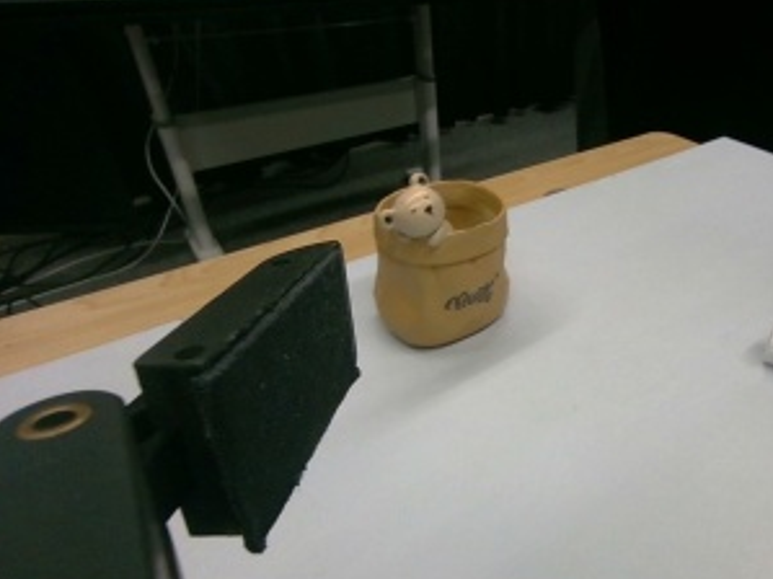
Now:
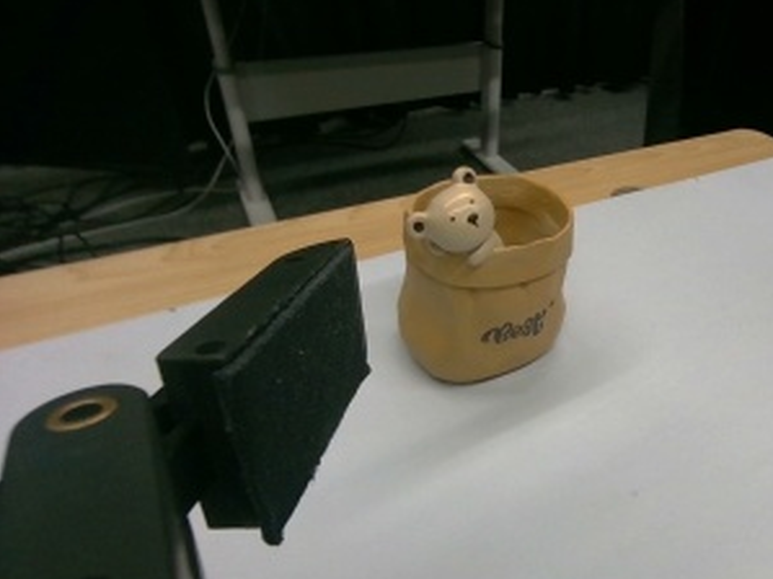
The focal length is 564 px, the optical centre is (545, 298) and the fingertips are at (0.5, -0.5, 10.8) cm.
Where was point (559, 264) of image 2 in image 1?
[499, 243]
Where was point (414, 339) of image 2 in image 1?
[390, 315]
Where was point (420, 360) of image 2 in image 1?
[395, 332]
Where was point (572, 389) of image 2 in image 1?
[521, 342]
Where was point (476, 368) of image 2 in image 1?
[442, 332]
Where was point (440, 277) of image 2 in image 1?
[407, 260]
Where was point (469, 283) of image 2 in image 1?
[430, 261]
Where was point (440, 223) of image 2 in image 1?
[404, 215]
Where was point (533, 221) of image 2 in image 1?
[475, 214]
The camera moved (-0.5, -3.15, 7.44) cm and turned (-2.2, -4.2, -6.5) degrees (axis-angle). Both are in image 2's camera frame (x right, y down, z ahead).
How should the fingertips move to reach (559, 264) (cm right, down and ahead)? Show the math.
Match in image 1: (499, 243)
Lens distortion: small
Corrected for the turn = (499, 243) rotated by (2.2, 4.2, 6.5) degrees = (548, 219)
Parallax in y = 219 - 264 = -45 px
Pixels from centre = 219 - 298 = -79 px
Depth = (focal length · move down - pixels from centre · move ahead) / parallax = (564 · (-3.15) - (-79) · 7.44) / (-45) = (-1776.6 - (-587.76)) / (-45) = -1188.84 / (-45) = 26.4 cm
Right of the camera = (x - centre x) · depth / focal length = (559 - 545) · 26.4 / 564 = 0.7 cm
Down from the camera = (y - centre y) · depth / focal length = (264 - 298) · 26.4 / 564 = -1.6 cm
From the fingertips = (right, down, depth) - fingertips = (0.7, -1.6, 26.4) - (0.5, -0.5, 10.8) = (0.2, -1.1, 15.6) cm
Between the fingers? no
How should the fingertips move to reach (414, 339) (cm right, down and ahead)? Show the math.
Match in image 1: (390, 315)
Lens distortion: small
Corrected for the turn = (390, 315) rotated by (2.2, 4.2, 6.5) degrees = (434, 278)
Parallax in y = 278 - 339 = -61 px
Pixels from centre = 278 - 298 = -20 px
Depth = (focal length · move down - pixels from centre · move ahead) / parallax = (564 · (-3.15) - (-20) · 7.44) / (-61) = (-1776.6 - (-148.8)) / (-61) = -1627.8 / (-61) = 26.7 cm
Right of the camera = (x - centre x) · depth / focal length = (414 - 545) · 26.7 / 564 = -6.2 cm
Down from the camera = (y - centre y) · depth / focal length = (339 - 298) · 26.7 / 564 = 1.9 cm
From the fingertips = (right, down, depth) - fingertips = (-6.2, 1.9, 26.7) - (0.5, -0.5, 10.8) = (-6.7, 2.4, 15.9) cm
Between the fingers? no
